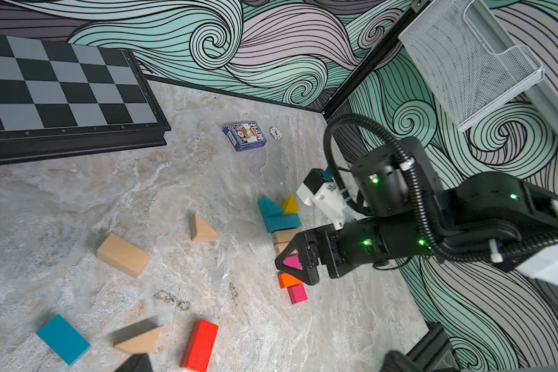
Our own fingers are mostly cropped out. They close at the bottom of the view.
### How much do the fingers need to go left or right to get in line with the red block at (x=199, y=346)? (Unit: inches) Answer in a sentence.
The side offset from the fingertips to the red block at (x=199, y=346) works out to 3.5 inches left.

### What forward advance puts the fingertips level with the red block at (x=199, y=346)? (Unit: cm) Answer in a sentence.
The axial distance from the jaws to the red block at (x=199, y=346) is 17.0 centimeters.

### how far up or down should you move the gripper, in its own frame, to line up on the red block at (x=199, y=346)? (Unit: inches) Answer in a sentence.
For the arm to point straight at the red block at (x=199, y=346), its up/down shift in the tool frame is 8.2 inches down.

